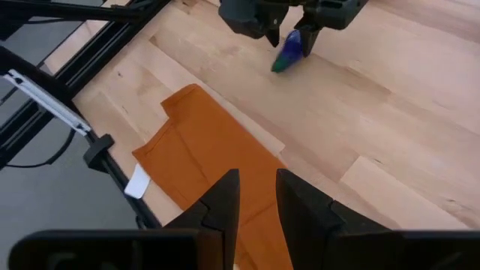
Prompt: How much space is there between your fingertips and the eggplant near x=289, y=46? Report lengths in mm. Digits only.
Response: 297

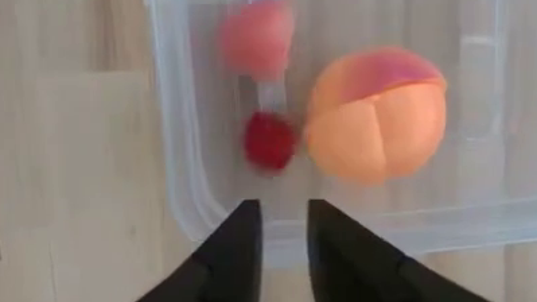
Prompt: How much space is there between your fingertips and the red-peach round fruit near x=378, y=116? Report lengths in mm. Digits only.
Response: 63

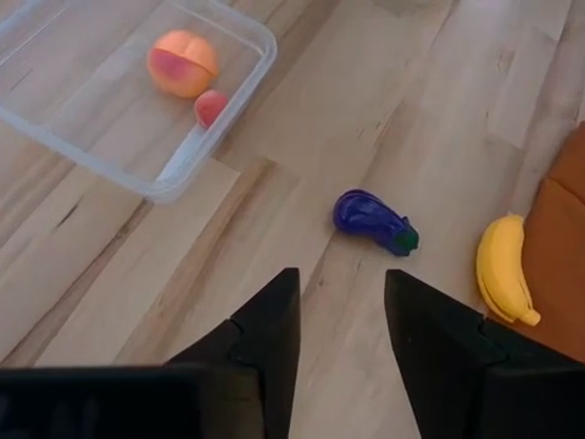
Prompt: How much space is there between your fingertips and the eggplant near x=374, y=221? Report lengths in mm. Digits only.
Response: 208

